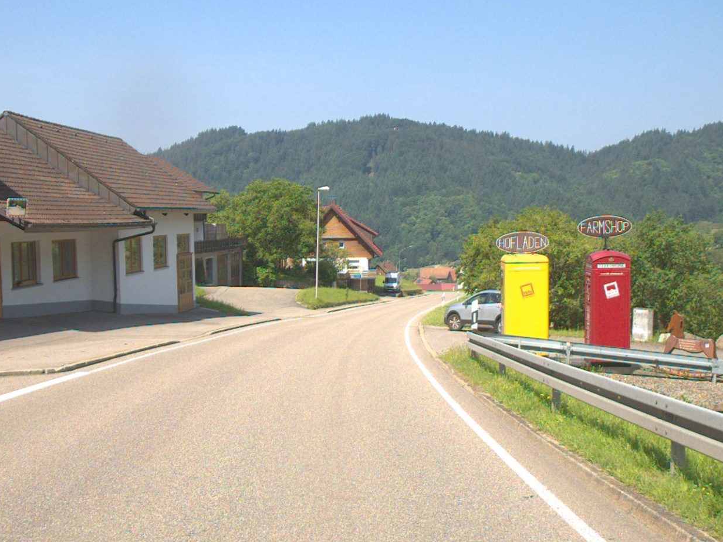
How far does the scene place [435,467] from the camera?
8.57 m

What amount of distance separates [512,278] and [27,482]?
627 inches

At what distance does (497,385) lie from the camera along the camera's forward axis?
44.8 feet

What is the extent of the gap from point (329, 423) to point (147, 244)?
108 ft

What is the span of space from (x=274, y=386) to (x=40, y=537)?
9632 mm

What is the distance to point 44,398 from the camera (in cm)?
1316

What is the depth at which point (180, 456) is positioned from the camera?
891 centimetres

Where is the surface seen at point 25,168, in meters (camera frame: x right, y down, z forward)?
(-12.70, -3.72, 35.35)

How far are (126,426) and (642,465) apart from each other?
577 cm

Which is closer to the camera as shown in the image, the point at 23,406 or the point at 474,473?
the point at 474,473

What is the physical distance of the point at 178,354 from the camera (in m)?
22.4

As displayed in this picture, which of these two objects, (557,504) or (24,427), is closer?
(557,504)

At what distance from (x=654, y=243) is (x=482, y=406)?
102 ft

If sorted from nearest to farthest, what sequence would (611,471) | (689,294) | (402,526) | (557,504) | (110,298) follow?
(402,526), (557,504), (611,471), (110,298), (689,294)

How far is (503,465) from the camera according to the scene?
876 centimetres

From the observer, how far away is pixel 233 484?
765 cm

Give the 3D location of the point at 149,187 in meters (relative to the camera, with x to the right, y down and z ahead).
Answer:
(-9.97, -3.71, 44.17)

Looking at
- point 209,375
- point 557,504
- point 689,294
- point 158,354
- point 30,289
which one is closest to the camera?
point 557,504

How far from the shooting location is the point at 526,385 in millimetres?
13149

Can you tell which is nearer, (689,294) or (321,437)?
(321,437)

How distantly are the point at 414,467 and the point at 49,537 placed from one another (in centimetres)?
356

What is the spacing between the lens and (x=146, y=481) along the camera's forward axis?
764cm

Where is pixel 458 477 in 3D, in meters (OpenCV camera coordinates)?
(0.83, 1.69, 8.15)
